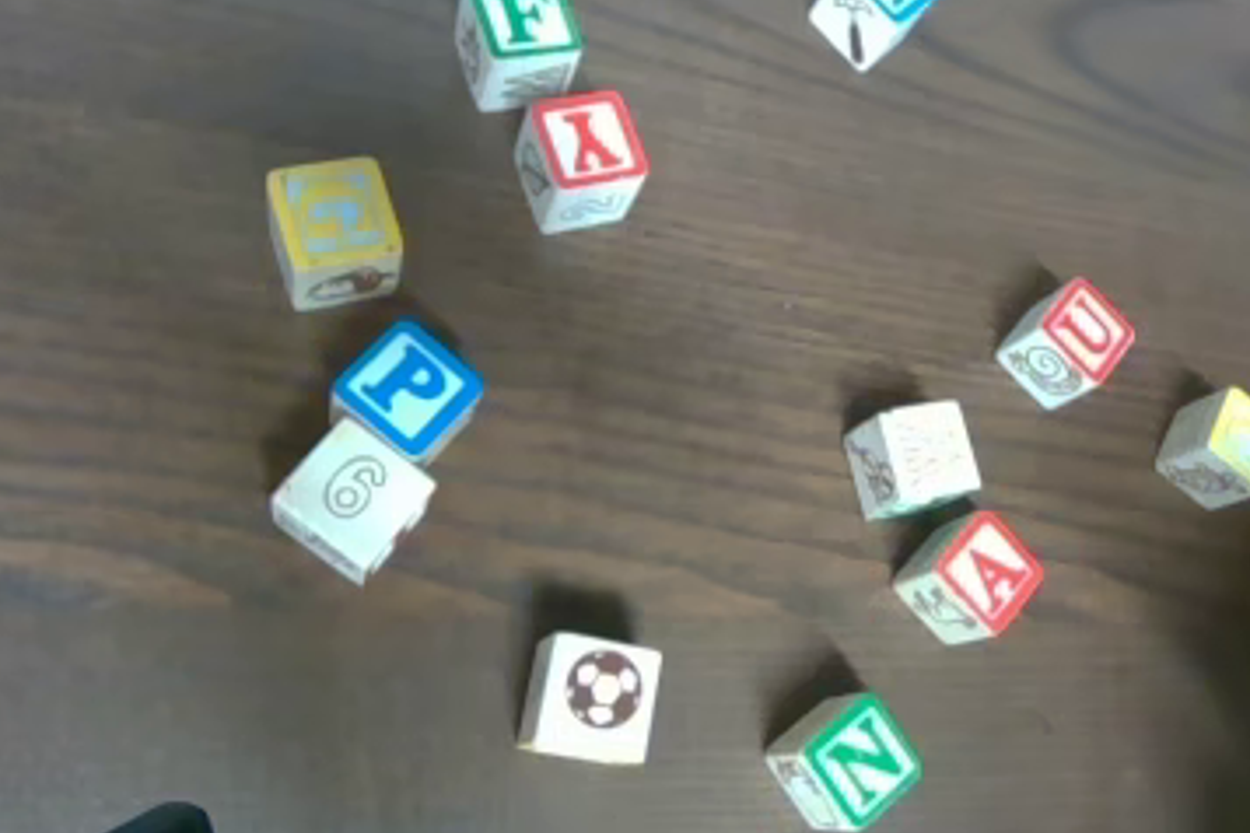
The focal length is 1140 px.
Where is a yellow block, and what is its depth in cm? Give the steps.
Position in the image: (330, 211)
Edges: (280, 223), (390, 206)
Span in pixels = √((390 − 280)² + (223 − 206)²) = 111 px
Physical span ≈ 2.9 cm
Depth = focal length × physical span ÷ span in pixels = 1140 × 2.9 ÷ 111 = 29.8 cm
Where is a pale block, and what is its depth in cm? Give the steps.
Position in the image: (596, 677)
Edges: (530, 688), (651, 709)
Span in pixels = √((651 − 530)² + (709 − 688)²) = 123 px
Physical span ≈ 3.3 cm
Depth = focal length × physical span ÷ span in pixels = 1140 × 3.3 ÷ 123 = 30.6 cm
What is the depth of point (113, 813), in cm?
28.3
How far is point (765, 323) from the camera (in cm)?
38.7
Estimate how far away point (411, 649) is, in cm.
31.8
